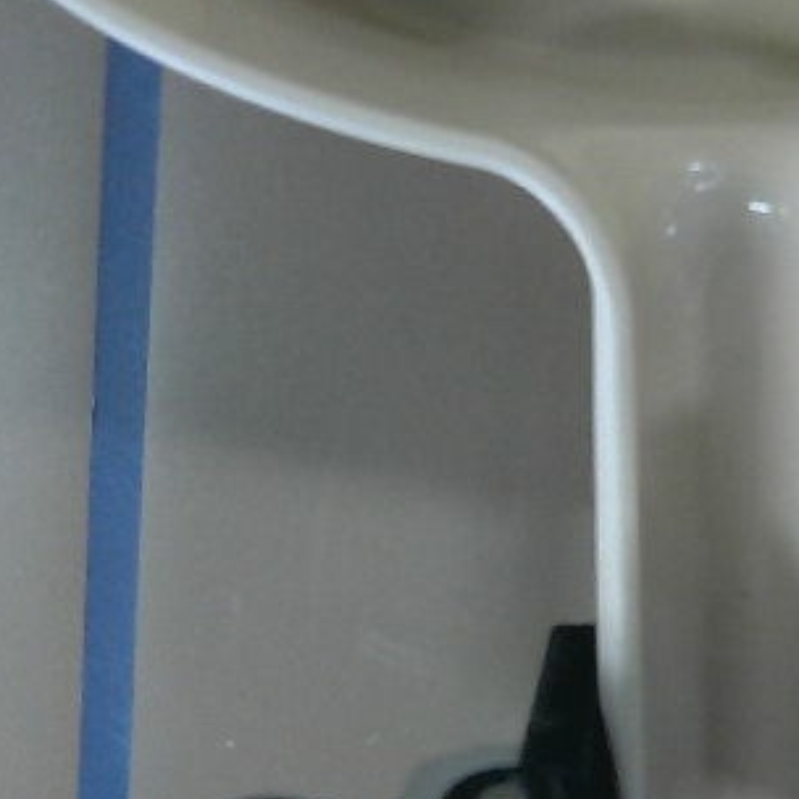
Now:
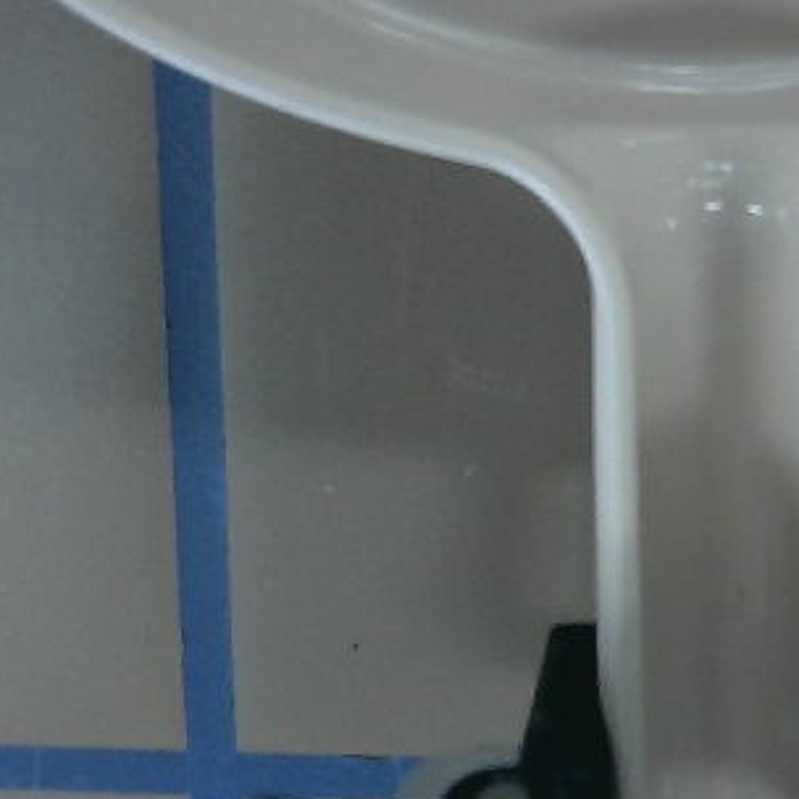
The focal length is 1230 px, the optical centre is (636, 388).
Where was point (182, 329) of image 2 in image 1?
[102, 576]
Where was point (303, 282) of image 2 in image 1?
[224, 542]
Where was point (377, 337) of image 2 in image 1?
[291, 601]
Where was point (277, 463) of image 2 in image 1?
[183, 713]
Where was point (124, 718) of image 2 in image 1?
out of view
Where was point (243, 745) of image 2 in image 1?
out of view
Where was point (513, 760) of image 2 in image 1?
on the gripper
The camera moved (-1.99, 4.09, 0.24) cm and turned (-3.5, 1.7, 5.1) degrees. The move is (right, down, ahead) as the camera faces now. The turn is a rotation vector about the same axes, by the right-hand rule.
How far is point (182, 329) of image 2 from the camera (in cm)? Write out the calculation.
Same point in image 1: (102, 576)
Lens distortion: small
Without the rotation = (102, 576) rotated by (3.5, -1.7, -5.1) degrees = (79, 550)
Disparity in y = 550 - 329 = 221 px
Pixels from centre = 550 - 388 = 162 px
Depth = (focal length * move down - pixels from centre * move ahead) / disparity = (1230 * 4.09 - 162 * 0.24) / 221 = (5030.7 - 38.88) / 221 = 4991.82 / 221 = 22.6 cm
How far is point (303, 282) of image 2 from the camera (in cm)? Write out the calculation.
Same point in image 1: (224, 542)
Lens distortion: small
Without the rotation = (224, 542) rotated by (3.5, -1.7, -5.1) degrees = (198, 505)
Disparity in y = 505 - 282 = 223 px
Pixels from centre = 505 - 388 = 117 px
Depth = (focal length * move down - pixels from centre * move ahead) / disparity = (1230 * 4.09 - 117 * 0.24) / 223 = (5030.7 - 28.08) / 223 = 5002.62 / 223 = 22.4 cm
